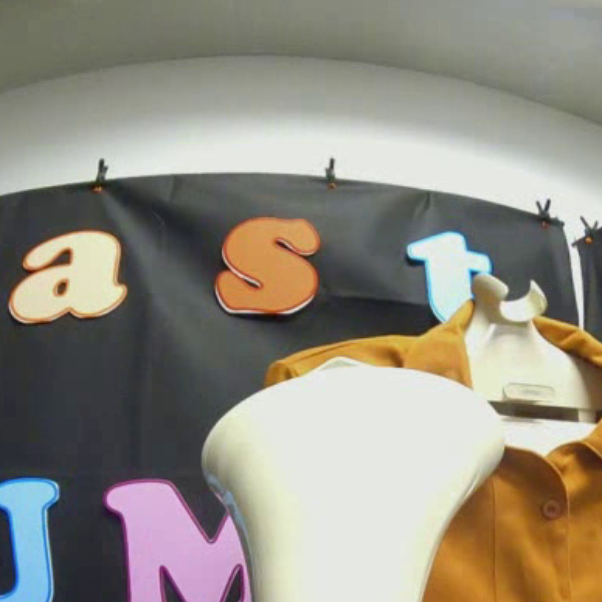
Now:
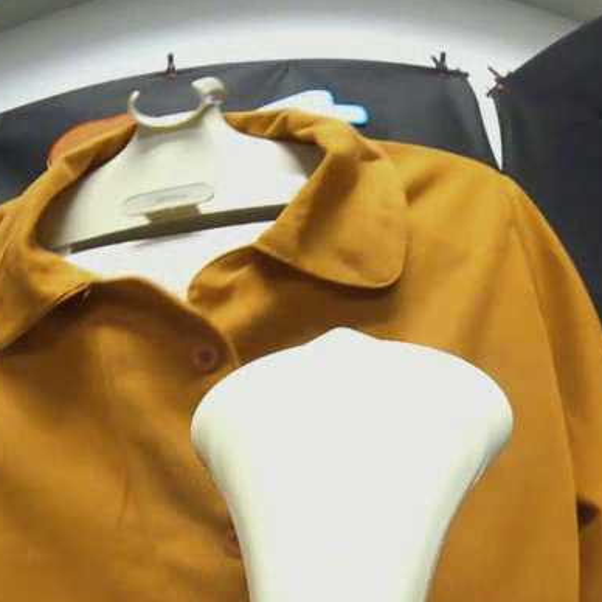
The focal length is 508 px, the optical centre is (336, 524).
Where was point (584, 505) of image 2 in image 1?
out of view
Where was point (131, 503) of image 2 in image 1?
[495, 586]
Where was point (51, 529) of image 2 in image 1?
[438, 598]
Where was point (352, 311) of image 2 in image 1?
out of view
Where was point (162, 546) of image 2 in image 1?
out of view
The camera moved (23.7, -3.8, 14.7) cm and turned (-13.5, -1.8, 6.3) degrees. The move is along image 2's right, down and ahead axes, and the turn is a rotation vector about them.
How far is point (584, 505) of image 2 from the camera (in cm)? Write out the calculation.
Match in image 1: out of view, so can't triangulate
Depth by eye ≈ 24.9 cm
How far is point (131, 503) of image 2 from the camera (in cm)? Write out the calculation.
Match in image 1: (495, 586)
Lens distortion: too large to triangulate
Depth by eye ≈ 23.3 cm
